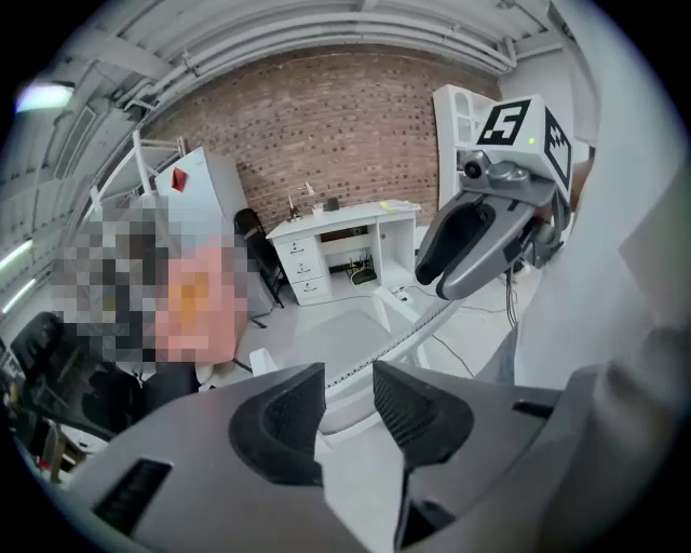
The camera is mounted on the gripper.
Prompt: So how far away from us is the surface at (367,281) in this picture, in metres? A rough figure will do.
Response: 1.69 metres

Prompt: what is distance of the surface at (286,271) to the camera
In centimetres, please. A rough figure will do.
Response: 134 centimetres

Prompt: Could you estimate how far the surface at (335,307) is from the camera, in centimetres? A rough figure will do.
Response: 147 centimetres

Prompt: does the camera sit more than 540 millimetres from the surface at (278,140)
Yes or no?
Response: Yes

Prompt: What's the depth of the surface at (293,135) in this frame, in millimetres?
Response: 1198 millimetres

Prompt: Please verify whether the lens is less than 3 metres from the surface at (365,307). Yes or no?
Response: Yes

